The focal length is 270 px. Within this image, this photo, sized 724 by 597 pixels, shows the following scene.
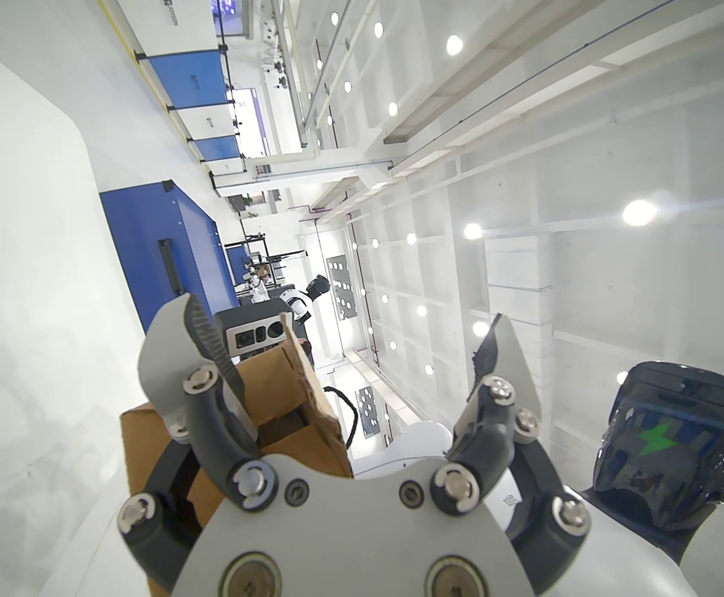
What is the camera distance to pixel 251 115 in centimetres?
570.7

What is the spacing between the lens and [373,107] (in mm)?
5078

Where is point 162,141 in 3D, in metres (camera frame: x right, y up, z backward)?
(-2.486, 2.147, -3.378)

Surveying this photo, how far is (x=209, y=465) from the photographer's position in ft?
0.211

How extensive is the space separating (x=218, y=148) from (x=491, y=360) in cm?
643.1

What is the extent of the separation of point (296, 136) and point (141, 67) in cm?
359.3

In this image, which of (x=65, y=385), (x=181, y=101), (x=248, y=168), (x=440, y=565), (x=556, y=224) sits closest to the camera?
(x=440, y=565)

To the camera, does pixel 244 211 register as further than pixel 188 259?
Yes

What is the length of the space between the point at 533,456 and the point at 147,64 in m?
4.961

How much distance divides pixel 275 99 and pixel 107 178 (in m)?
5.302

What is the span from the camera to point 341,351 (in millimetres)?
7269

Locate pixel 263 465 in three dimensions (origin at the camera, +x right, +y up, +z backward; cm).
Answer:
(-2.1, -3.8, -6.2)

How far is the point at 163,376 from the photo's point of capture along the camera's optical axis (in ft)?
0.256

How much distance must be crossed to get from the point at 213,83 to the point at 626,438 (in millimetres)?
5256

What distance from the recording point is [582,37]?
224.8 cm

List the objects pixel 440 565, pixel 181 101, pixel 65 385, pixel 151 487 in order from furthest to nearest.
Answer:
pixel 181 101 > pixel 65 385 > pixel 151 487 > pixel 440 565

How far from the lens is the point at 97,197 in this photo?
1.646 feet

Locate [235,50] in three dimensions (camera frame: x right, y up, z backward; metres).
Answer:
(-2.405, 5.226, -5.181)

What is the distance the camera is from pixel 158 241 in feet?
2.014

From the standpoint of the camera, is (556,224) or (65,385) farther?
(556,224)

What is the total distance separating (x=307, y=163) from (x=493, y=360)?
20.518 feet

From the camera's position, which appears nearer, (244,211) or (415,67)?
(415,67)

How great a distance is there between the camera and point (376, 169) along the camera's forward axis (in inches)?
217.95
